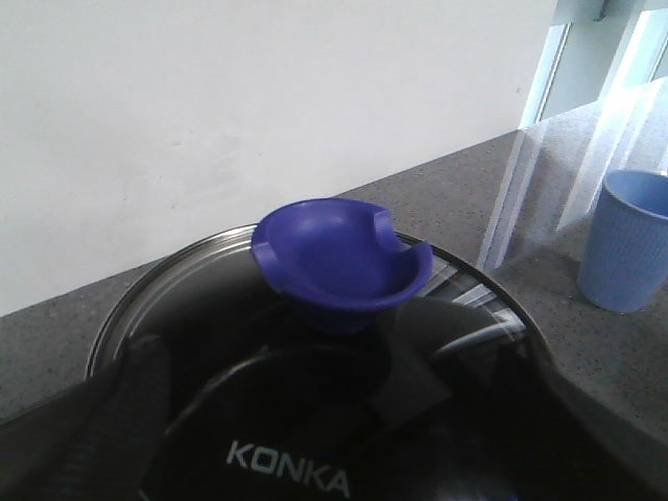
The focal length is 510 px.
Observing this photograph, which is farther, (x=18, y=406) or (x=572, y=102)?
(x=572, y=102)

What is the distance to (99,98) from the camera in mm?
352

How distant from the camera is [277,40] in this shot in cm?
42.1

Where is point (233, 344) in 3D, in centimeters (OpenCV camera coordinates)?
(-3.6, 4.1, 18.2)

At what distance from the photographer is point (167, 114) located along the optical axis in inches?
15.33

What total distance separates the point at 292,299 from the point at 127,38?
0.898ft

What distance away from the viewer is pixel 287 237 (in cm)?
17.9

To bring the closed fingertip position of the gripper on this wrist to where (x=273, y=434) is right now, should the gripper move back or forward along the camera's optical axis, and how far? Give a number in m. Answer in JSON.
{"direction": "forward", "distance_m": 0.036}

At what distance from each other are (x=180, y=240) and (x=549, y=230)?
374 mm

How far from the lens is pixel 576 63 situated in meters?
1.445

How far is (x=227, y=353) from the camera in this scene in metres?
0.178

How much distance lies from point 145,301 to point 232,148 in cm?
25.5

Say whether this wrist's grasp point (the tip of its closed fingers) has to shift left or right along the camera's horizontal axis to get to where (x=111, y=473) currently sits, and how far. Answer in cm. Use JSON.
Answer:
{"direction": "left", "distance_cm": 3.5}

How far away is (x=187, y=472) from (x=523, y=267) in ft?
1.341

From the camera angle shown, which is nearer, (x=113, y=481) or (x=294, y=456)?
(x=113, y=481)

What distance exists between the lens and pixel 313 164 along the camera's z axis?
1.702ft

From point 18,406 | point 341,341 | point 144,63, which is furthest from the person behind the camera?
point 144,63

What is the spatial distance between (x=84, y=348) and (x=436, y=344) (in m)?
0.279

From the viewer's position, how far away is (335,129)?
20.26 inches

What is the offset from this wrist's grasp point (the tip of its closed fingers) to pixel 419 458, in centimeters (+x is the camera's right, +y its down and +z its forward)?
(2.5, 3.3, 3.4)

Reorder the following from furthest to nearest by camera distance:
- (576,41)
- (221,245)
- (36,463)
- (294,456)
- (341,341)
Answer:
(576,41)
(221,245)
(341,341)
(294,456)
(36,463)

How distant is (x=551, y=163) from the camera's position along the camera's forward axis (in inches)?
26.50

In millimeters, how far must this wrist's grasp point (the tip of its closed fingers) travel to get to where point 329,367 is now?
56

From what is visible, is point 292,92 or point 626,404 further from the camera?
point 292,92

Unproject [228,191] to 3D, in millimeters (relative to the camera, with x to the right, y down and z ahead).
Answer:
(-96, -34, 462)

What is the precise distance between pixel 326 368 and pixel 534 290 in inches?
13.40

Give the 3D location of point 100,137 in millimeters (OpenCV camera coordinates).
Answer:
(-165, -65, 365)
